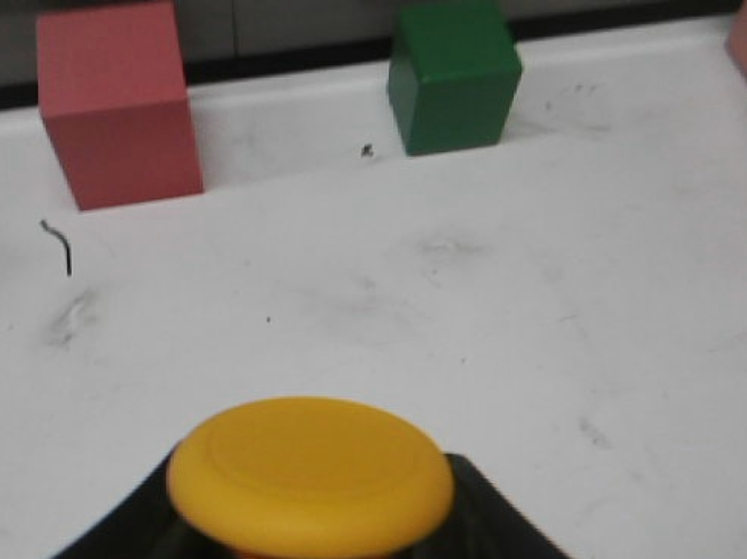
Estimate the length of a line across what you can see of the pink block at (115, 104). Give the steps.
True span ≈ 5.9 cm
Opposite edges: (41, 117), (187, 92)
Apparent span = √((187 - 41)² + (117 - 92)²) = 148 px
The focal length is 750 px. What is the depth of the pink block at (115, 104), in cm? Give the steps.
Depth = focal length × true span / apparent span = 750 × 5.9 / 148 = 29.9 cm
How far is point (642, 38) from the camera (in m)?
0.42
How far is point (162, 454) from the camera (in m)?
0.30
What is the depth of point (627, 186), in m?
0.37
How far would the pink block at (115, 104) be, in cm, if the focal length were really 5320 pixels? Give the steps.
Depth = focal length × true span / apparent span = 5320 × 5.9 / 148 = 212.1 cm
